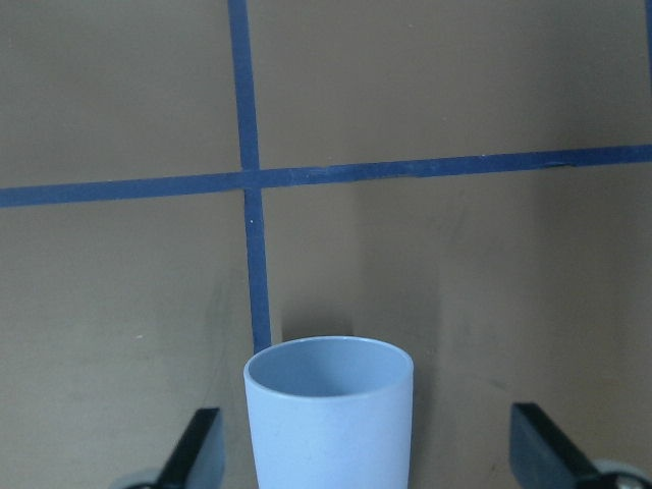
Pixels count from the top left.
Question: Does pointing the jaws straight at the cup at (311, 433) require an upward or a downward shift in the gripper camera image?
1) down
2) up
Answer: 1) down

Question: For alignment with the cup at (311, 433), what lateral step should the arm take?
Answer: Left 0.019 metres

